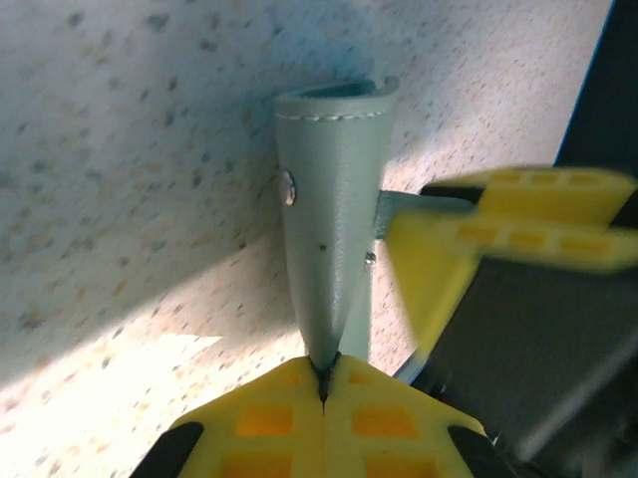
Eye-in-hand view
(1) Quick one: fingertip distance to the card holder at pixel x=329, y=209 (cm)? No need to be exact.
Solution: 4 cm.
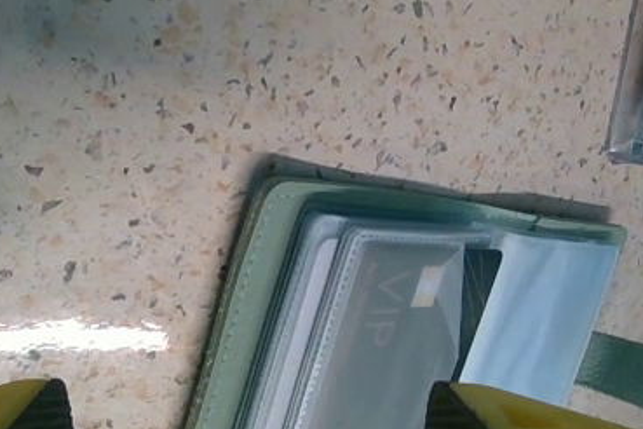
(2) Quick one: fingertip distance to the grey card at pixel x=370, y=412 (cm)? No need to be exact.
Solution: 9 cm.
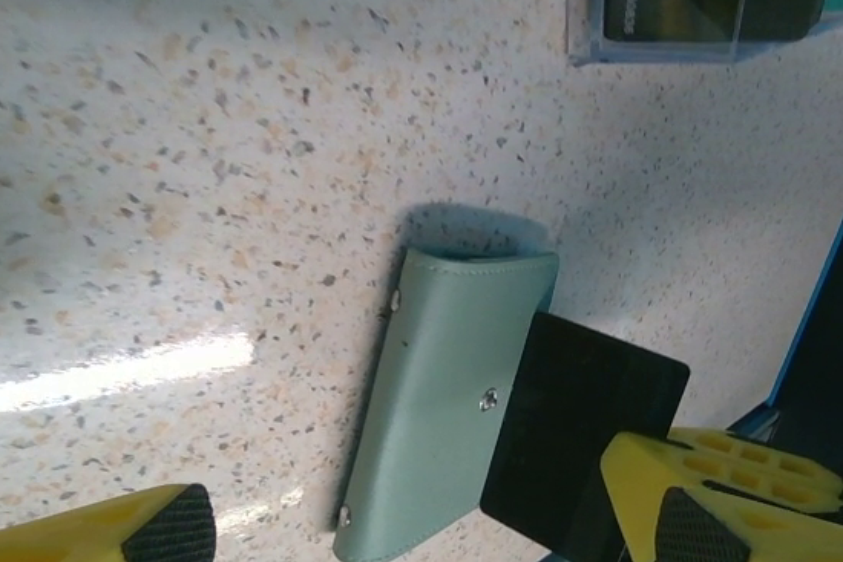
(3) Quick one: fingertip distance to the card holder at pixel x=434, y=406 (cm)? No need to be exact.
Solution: 9 cm.
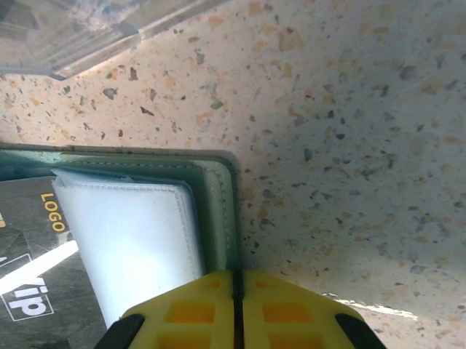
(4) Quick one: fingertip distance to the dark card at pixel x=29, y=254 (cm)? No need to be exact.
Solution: 8 cm.
